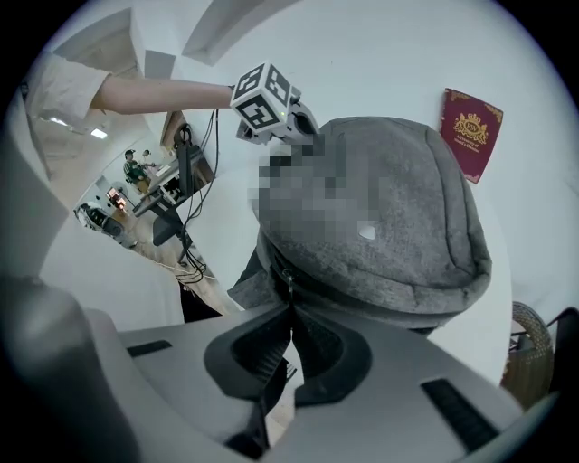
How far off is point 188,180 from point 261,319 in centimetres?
134.3

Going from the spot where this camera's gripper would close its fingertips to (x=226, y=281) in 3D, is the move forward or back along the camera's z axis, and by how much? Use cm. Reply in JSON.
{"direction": "forward", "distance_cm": 7.3}

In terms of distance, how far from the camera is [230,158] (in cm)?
90.9

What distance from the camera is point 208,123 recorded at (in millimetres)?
672

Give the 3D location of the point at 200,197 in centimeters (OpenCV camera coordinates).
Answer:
(-28.9, -11.4, 38.5)

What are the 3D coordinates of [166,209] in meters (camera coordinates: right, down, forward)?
(-1.396, -0.268, 1.207)

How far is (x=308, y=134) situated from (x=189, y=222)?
357mm

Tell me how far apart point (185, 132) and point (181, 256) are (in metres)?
1.269

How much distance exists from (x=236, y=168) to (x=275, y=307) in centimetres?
53.1

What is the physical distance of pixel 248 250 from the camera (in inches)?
8.10

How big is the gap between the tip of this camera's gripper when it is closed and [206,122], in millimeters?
1111

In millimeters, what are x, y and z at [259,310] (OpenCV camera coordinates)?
(-21, 53, 84)

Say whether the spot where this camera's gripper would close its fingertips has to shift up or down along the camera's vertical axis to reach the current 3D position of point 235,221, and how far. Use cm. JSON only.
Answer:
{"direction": "up", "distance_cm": 7.7}

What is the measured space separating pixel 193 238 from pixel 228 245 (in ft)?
0.370

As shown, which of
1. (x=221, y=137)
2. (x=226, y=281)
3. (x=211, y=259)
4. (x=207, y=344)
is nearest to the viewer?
(x=207, y=344)

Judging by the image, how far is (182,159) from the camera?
2.928 ft

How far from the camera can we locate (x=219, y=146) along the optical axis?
83.1cm

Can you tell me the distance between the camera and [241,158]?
36.41 inches

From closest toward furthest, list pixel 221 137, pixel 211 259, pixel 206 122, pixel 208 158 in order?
1. pixel 211 259
2. pixel 206 122
3. pixel 221 137
4. pixel 208 158

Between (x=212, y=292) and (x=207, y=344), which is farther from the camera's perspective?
(x=212, y=292)

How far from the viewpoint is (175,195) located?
2188mm

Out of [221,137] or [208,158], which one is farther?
[208,158]

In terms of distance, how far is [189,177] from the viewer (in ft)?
3.167

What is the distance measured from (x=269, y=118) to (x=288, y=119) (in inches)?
2.31

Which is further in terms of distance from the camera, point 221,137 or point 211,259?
point 221,137

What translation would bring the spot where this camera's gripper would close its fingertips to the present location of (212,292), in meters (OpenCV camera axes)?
(-0.720, 0.497, 1.001)

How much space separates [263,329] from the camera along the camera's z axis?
68 mm
